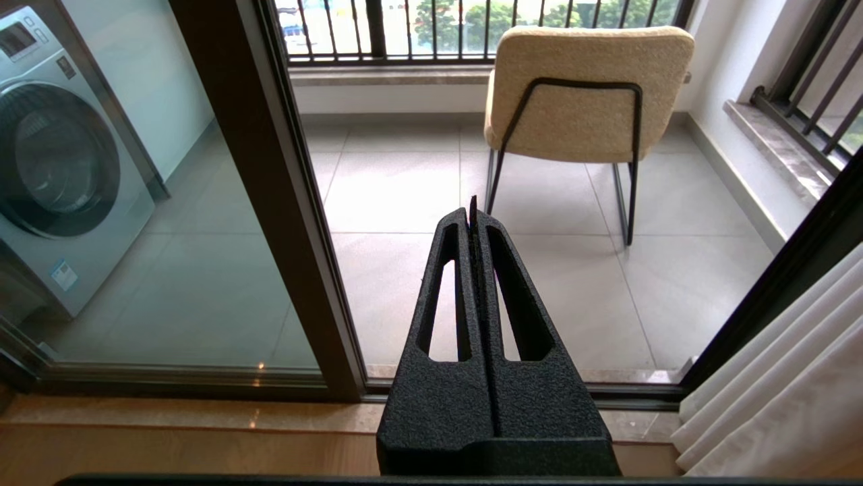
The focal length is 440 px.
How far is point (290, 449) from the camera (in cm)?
117.6
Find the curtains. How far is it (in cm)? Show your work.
Position in the image: (775, 378)
Edges: (756, 338), (851, 445)
Size in pixels = √((851 − 756)² + (445 − 338)²) = 143 px
Real size ≈ 25.1 cm
Depth = focal length × real size / size in pixels = 440 × 25.1 / 143 = 77.2 cm
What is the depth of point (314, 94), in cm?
223.4
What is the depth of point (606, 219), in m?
1.811
